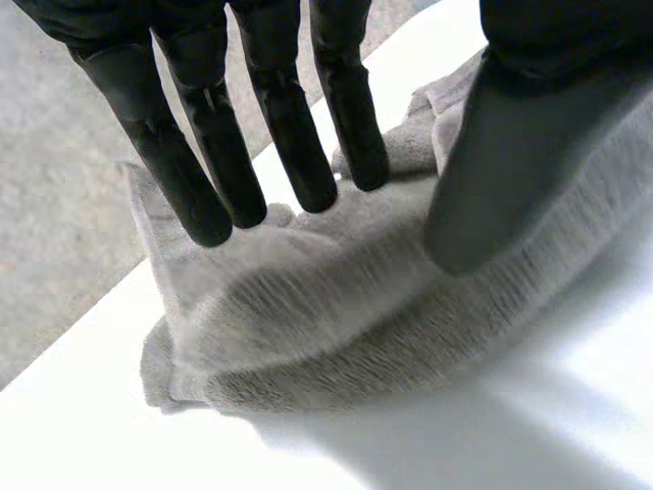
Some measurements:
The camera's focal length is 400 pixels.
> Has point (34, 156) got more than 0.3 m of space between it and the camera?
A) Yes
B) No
A
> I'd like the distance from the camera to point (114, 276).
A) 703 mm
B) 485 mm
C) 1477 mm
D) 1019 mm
A
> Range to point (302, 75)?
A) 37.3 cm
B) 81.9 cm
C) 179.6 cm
B
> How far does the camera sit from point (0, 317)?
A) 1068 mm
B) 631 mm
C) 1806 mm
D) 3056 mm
B
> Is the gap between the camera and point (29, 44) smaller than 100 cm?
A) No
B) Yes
B
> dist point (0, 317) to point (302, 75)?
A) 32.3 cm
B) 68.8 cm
B
